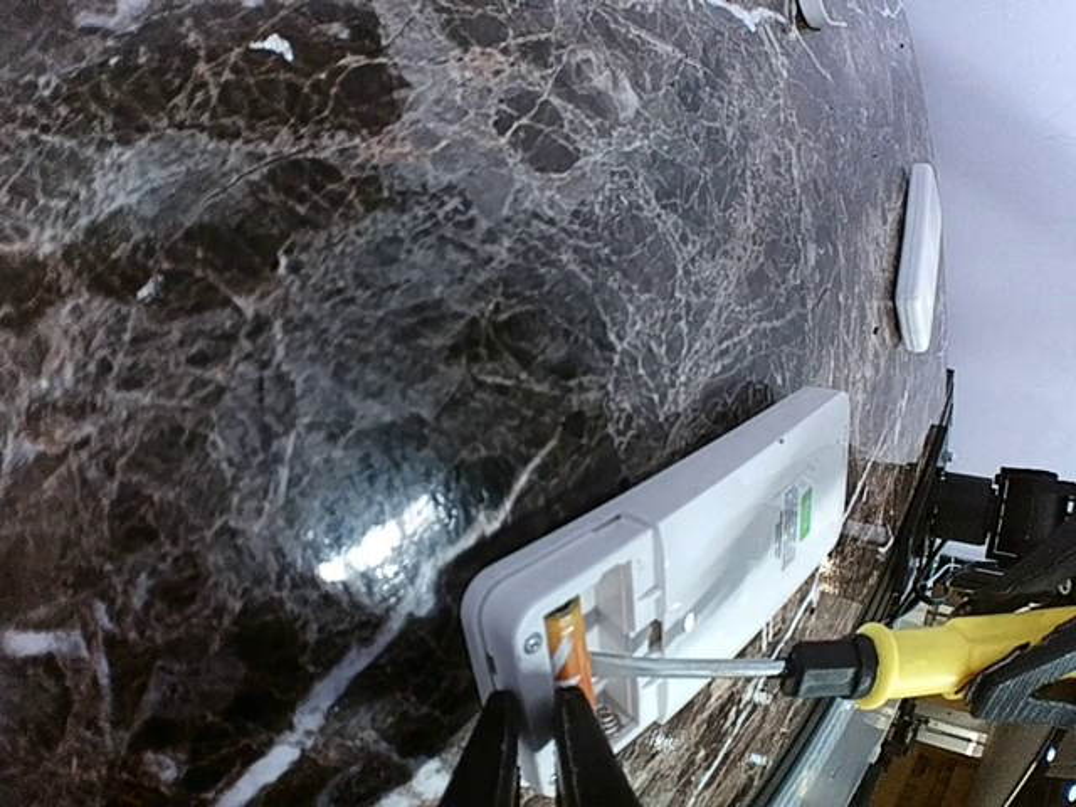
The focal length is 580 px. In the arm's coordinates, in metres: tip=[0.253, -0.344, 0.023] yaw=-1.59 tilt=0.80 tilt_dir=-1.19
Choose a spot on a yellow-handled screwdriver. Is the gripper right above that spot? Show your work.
Yellow-handled screwdriver: pixel (880, 664)
Going straight down, the gripper lands at: (499, 687)
Offset right in the image ≈ 0.053 m
Offset up in the image ≈ -0.001 m
Image right, in the arm's axes = (cos(yaw), sin(yaw)) = (cos(-1.59), sin(-1.59)) = (-0.019, -1.000)
Image up, in the arm's axes = (-sin(yaw), cos(yaw)) = (1.000, -0.019)
Move = offset right × image right + offset up × image up = 0.053 × (-0.019, -1.000) + (-0.001) × (1.000, -0.019) = (-0.002, -0.053) m
Target = tip + move = (0.253, -0.344) + (-0.002, -0.053) = (0.251, -0.397) m
Length of the move = √((-0.002)² + (-0.053)²) = 0.053 m
Lined up (within 0.02 m)? 0.053 ≥ 0.02, so no
